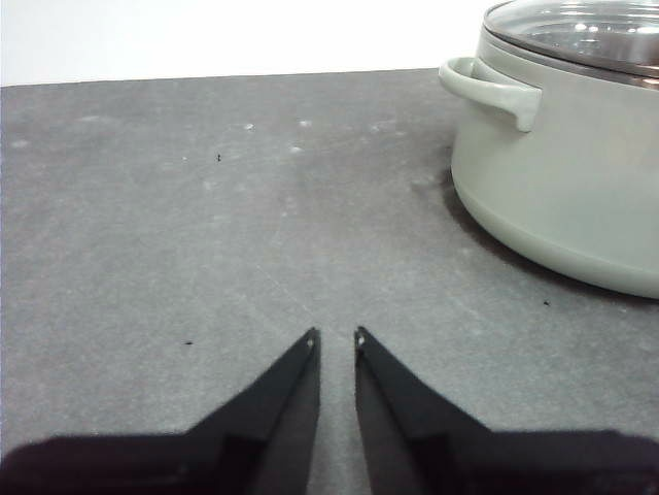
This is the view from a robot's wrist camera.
Depth-wise, the spot at pixel (69, 422) or the spot at pixel (385, 277): which comes first?
=> the spot at pixel (69, 422)
Guess how far the spot at pixel (645, 432) is from the lens.
=> 8.7 inches
From the spot at pixel (645, 432), how far is the spot at pixel (164, 399)?
=> 9.2 inches
Say the depth of the spot at pixel (604, 71).
=> 9.0 inches
With the spot at pixel (164, 399) as zero, what's the depth of the spot at pixel (497, 216)?
=> 2.9 inches
